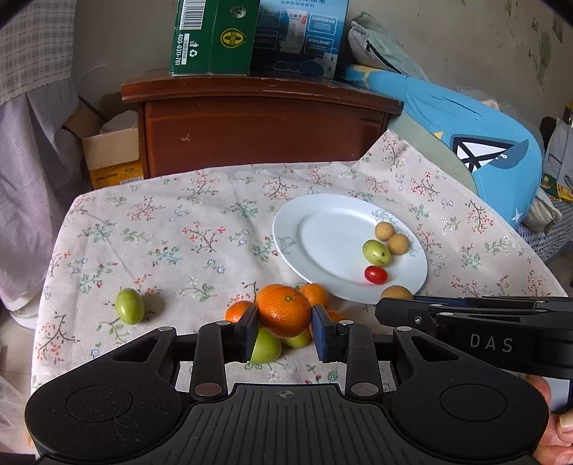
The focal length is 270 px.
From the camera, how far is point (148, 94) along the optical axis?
0.946ft

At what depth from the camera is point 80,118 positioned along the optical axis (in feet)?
1.40

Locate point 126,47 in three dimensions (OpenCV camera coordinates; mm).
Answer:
(-446, -555, 482)

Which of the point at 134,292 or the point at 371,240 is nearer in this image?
the point at 134,292

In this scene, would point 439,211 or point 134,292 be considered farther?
point 439,211

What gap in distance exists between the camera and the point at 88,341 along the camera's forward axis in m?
0.18

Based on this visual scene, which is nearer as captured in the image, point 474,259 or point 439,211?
point 474,259

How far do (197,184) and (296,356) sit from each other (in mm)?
299

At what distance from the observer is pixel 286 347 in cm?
21.8

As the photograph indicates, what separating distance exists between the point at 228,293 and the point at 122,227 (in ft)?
0.59

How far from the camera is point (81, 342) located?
17.8 centimetres

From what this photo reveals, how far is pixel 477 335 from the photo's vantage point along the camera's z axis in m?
0.09

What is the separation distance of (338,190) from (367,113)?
0.569 ft

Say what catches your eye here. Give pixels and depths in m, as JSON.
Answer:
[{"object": "floral tablecloth", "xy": [186, 229], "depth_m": 0.320}, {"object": "dark wooden cabinet", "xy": [258, 128], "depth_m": 0.403}, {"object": "cardboard box", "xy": [111, 153], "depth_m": 0.428}, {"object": "blue plush cushion", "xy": [476, 143], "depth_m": 0.318}, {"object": "lone green fruit", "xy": [130, 306], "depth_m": 0.200}, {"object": "green carton", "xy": [211, 39], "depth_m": 0.272}]

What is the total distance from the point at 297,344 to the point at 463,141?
39.5cm

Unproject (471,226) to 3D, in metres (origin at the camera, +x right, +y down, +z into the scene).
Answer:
(0.293, -0.034, 0.352)

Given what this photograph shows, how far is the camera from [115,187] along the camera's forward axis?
0.35 metres

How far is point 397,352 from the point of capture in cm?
8.6
